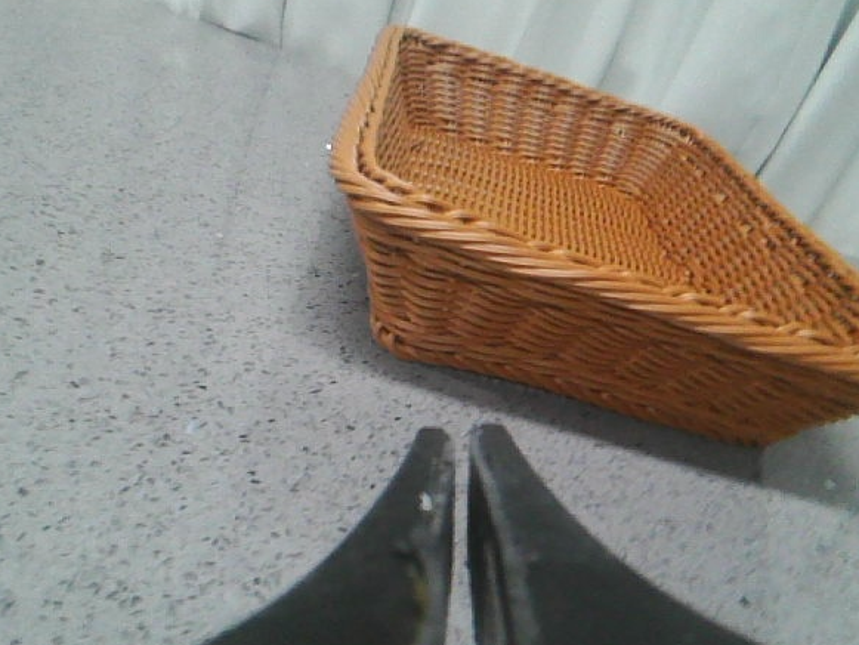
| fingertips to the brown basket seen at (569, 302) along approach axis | 5 inches. |
